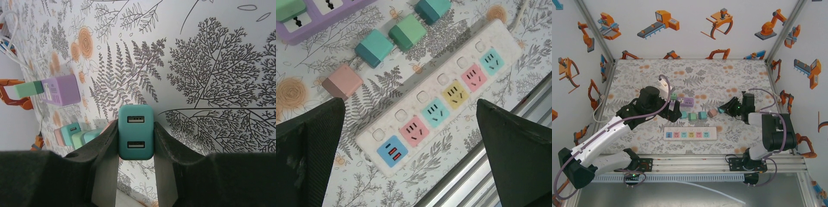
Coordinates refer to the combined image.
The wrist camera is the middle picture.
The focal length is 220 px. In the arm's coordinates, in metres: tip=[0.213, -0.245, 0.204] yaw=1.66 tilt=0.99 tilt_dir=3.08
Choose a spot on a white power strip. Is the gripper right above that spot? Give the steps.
White power strip: pixel (500, 37)
Where the gripper would land: (384, 100)
Error right in the image ≈ 0.188 m
Error up in the image ≈ 0.105 m
Image right, in the arm's axes = (cos(yaw), sin(yaw)) = (cos(1.66), sin(1.66)) = (-0.089, 0.996)
Image up, in the arm's axes = (-sin(yaw), cos(yaw)) = (-0.996, -0.089)
Move = error right × image right + error up × image up = 0.188 × (-0.089, 0.996) + 0.105 × (-0.996, -0.089) = (-0.121, 0.178) m
Goal = tip + move = (0.213, -0.245) + (-0.121, 0.178) = (0.092, -0.067) m
Distance to move = √((-0.121)² + 0.178²) = 0.215 m
Lined up (within 0.02 m)? 0.215 ≥ 0.02, so no
